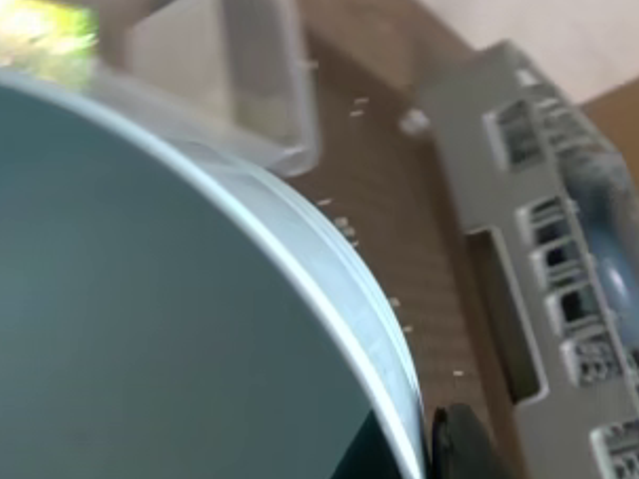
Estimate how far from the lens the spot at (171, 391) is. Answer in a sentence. The camera depth at the spot at (171, 391) is 141 millimeters.
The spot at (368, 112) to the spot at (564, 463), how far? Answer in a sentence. As the crow flies, the spot at (368, 112) to the spot at (564, 463) is 313 millimeters.
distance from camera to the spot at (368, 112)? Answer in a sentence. The spot at (368, 112) lies at roughly 535 millimeters from the camera.
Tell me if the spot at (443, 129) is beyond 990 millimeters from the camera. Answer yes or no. No
